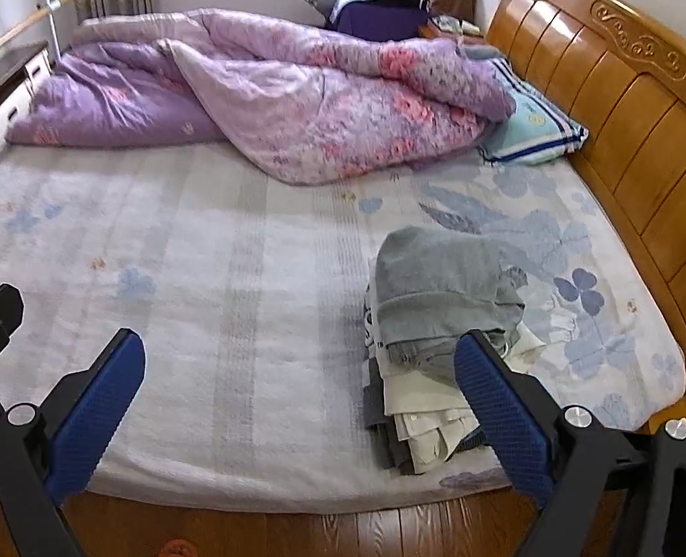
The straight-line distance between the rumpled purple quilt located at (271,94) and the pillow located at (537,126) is 88.9 cm.
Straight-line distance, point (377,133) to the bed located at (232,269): 52.3 cm.
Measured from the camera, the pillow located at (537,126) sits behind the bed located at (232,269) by 34.9 cm.
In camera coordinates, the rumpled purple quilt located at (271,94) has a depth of 102.1 cm.
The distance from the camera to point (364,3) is 195.7 cm.
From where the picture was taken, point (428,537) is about 94.6 cm away.
